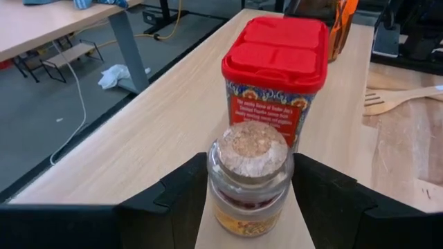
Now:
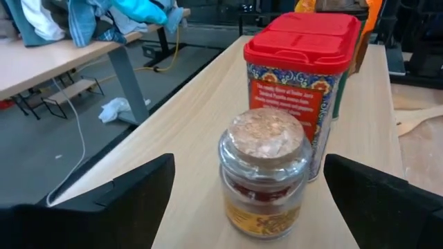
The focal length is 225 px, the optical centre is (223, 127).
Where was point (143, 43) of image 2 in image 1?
[145, 8]
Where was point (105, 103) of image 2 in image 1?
[105, 69]
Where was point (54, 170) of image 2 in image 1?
[55, 133]
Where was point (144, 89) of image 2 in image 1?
[144, 57]
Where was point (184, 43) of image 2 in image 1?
[186, 10]
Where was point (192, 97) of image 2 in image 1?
[192, 65]
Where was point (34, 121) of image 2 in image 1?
[34, 84]
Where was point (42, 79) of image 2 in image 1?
[41, 42]
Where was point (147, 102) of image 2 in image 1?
[147, 71]
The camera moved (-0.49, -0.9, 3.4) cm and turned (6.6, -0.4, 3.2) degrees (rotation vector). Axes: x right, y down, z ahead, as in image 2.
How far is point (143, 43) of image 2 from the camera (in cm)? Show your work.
In image 1: (145, 8)
Lens distortion: small
Corrected for the turn = (145, 8) rotated by (-6.6, 0.4, -3.2) degrees = (145, 44)
Parallax in x = 145 − 143 = 2 px, too small to triangulate
Depth ≈ 308.3 cm
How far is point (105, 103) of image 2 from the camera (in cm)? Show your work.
In image 1: (105, 69)
Lens distortion: small
Corrected for the turn = (105, 69) rotated by (-6.6, 0.4, -3.2) degrees = (107, 103)
Parallax in x = 107 − 105 = 2 px, too small to triangulate
Depth ≈ 213.7 cm
